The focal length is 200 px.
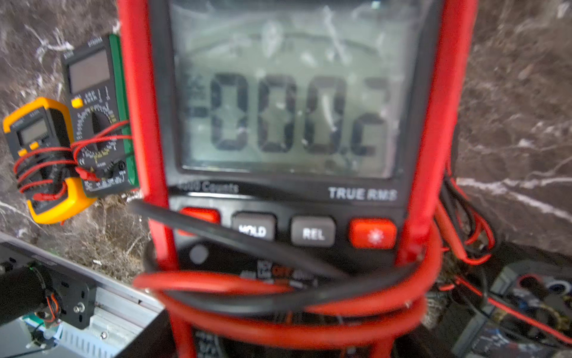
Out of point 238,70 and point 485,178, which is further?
point 485,178

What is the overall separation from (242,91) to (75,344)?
47.3 centimetres

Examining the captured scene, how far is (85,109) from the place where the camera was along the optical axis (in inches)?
9.26

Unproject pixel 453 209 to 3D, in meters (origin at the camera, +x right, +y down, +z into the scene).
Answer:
(0.131, 0.022, 0.154)

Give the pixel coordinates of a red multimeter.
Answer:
(288, 109)

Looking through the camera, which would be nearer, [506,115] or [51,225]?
[506,115]

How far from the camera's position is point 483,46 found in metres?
0.174

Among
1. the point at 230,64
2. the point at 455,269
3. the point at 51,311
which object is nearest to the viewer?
the point at 230,64

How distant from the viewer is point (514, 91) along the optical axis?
0.172 metres

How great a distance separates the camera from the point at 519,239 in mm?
178

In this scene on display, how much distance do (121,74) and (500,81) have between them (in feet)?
1.246

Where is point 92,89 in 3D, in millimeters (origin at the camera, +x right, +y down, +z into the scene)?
(-222, -98, 233)

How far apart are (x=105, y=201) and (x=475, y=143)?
436 mm

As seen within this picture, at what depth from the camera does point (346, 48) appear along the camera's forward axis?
0.155ft

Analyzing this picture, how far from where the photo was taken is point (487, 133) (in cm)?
17.8

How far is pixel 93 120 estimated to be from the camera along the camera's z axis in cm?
23.0

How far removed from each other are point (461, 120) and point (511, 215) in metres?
0.090

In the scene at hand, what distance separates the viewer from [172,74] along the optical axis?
51 millimetres
